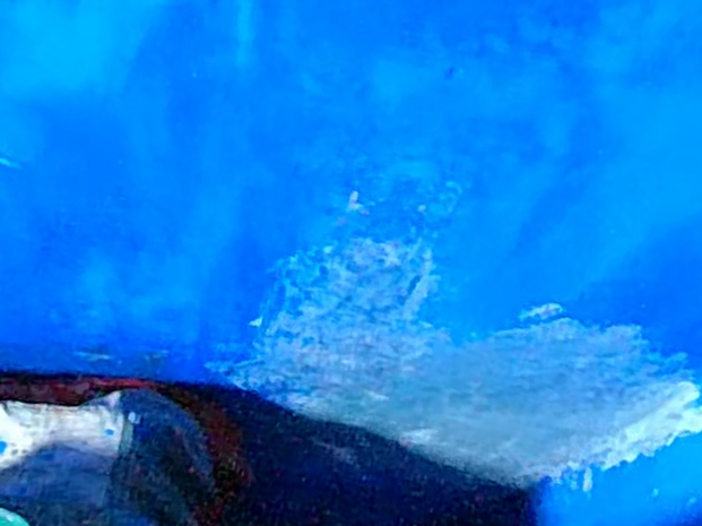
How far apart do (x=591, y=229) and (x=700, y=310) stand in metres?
0.16

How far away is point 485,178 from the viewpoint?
491 millimetres

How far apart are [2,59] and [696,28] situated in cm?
31.7

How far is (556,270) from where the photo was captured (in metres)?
0.58

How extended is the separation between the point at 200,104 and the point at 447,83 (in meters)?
0.12

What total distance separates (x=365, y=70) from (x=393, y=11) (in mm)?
40

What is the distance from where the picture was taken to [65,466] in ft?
2.02

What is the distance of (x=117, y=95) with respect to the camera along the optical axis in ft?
1.37

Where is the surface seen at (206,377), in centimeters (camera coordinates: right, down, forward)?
(-13.8, 10.8, 76.0)

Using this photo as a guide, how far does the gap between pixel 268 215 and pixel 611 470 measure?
56.2cm

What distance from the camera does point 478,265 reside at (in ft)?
1.88

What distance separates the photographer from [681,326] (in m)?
0.66

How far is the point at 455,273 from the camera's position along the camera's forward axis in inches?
23.03

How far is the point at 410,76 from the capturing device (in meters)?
0.41

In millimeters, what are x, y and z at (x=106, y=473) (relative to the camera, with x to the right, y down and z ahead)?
(-194, 166, 625)

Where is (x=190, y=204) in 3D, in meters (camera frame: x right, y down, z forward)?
(-0.102, -0.036, 0.514)

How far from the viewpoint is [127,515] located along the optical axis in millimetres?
635
